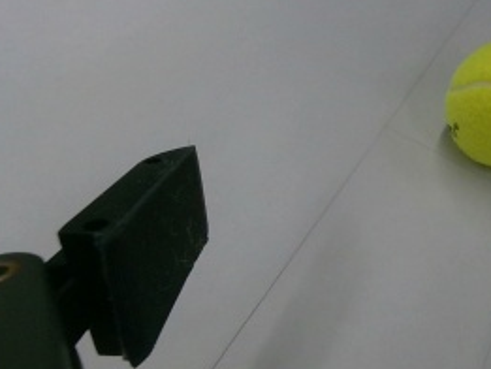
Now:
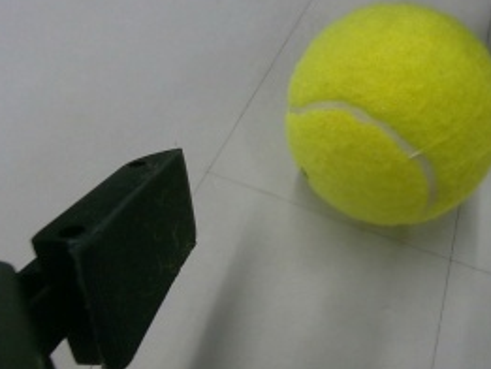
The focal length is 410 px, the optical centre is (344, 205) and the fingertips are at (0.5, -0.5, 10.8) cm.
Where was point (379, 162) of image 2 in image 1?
out of view
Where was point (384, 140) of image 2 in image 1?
out of view
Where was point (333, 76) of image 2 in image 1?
[488, 69]
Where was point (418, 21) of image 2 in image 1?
out of view
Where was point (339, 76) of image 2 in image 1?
out of view
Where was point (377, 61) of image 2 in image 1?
out of view
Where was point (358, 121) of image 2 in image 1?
out of view
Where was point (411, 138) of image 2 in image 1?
out of view
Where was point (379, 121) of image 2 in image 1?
out of view
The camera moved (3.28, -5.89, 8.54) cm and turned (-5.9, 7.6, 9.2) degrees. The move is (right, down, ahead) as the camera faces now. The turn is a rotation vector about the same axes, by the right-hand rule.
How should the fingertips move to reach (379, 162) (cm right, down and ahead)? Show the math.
In image 1: out of view, so can't triangulate
Depth by eye ~ 10.4 cm
Right of the camera = (x - centre x) * depth / focal length = (379 - 344) * 10.4 / 410 = 0.9 cm
Down from the camera = (y - centre y) * depth / focal length = (162 - 205) * 10.4 / 410 = -1.1 cm
Offset = (right, down, depth) - fingertips = (0.9, -1.1, 10.4) - (0.5, -0.5, 10.8) = (0.4, -0.6, -0.4) cm
Would closing now pinch that exact spot? yes
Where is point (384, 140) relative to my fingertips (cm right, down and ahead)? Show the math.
In image 1: out of view, so can't triangulate
Depth by eye ~ 10.1 cm
Right of the camera = (x - centre x) * depth / focal length = (384 - 344) * 10.1 / 410 = 1.0 cm
Down from the camera = (y - centre y) * depth / focal length = (140 - 205) * 10.1 / 410 = -1.6 cm
Offset = (right, down, depth) - fingertips = (1.0, -1.6, 10.1) - (0.5, -0.5, 10.8) = (0.5, -1.1, -0.7) cm
Would closing now pinch that exact spot? maybe
